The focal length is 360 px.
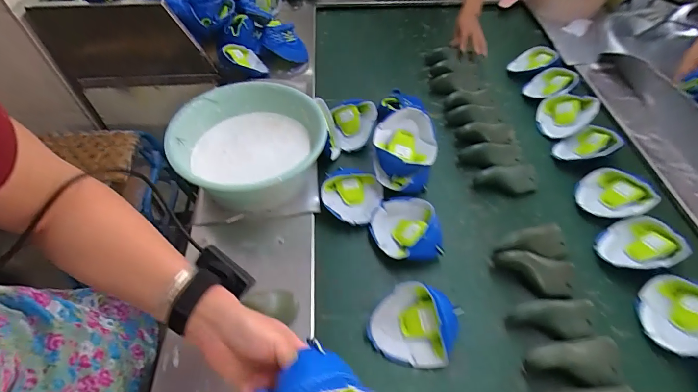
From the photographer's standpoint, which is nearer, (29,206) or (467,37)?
(29,206)

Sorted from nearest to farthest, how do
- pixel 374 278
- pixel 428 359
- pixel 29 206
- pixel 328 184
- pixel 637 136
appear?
pixel 29 206
pixel 428 359
pixel 374 278
pixel 328 184
pixel 637 136

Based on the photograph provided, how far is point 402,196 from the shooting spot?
2.477 feet

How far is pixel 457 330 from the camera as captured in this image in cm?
59.8

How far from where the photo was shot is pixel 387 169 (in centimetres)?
77.2

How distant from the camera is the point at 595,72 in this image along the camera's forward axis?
42.75 inches

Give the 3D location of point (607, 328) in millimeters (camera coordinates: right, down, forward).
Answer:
(444, 227, 616)

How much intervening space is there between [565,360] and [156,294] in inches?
22.83

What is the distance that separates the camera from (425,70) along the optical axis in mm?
1134

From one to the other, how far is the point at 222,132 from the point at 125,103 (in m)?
0.430

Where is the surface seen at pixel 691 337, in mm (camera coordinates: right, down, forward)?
(562, 233, 586)

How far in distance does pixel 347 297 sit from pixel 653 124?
0.929m

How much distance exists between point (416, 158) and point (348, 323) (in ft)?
1.187

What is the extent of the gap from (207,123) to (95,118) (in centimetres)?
49.6

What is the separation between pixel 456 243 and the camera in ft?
2.409

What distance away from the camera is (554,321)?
60.3cm

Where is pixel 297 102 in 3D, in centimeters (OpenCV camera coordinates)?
(-11.0, -20.0, 77.0)

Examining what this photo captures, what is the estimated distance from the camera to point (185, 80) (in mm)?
1046

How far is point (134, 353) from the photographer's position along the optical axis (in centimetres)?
61.4

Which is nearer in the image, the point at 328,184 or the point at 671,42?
the point at 328,184

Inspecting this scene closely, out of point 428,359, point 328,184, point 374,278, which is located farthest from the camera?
point 328,184

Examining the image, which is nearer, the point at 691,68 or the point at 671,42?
the point at 691,68

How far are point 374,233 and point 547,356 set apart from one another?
350 millimetres
